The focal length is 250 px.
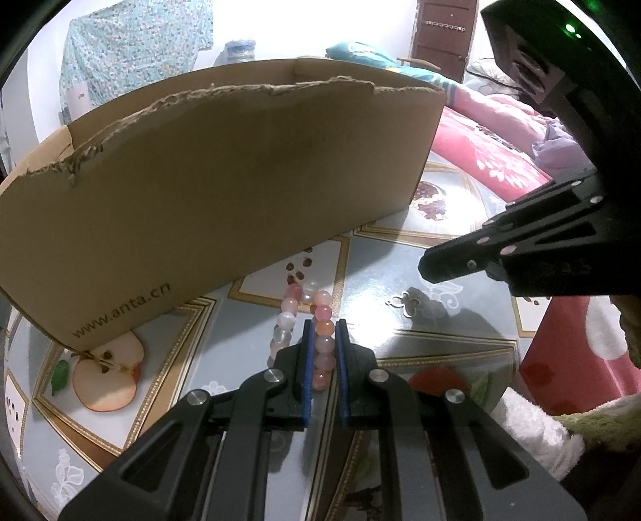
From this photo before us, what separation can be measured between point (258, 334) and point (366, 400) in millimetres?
75

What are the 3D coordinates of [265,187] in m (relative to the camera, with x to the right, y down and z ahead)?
(-0.027, -0.040, 0.111)

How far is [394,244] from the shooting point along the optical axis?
0.181 meters

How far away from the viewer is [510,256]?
2.78 inches

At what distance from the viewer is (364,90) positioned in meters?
0.096

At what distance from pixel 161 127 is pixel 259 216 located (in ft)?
0.225

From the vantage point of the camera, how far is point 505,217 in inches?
4.39

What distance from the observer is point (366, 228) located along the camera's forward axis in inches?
7.46

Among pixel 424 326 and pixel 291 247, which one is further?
pixel 291 247

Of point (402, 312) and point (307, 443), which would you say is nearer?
point (307, 443)

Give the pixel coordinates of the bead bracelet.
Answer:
(317,321)

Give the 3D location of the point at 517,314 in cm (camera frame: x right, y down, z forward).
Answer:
(15.4, 3.5, 14.6)

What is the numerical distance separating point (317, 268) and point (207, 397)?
0.356ft

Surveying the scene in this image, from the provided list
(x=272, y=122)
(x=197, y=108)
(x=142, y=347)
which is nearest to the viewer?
(x=197, y=108)

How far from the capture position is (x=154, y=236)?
91mm

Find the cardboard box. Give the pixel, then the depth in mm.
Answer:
(224, 172), 92 mm

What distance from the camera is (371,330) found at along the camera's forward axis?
0.134 metres

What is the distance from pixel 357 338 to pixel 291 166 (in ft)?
0.316

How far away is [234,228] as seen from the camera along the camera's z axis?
118 millimetres
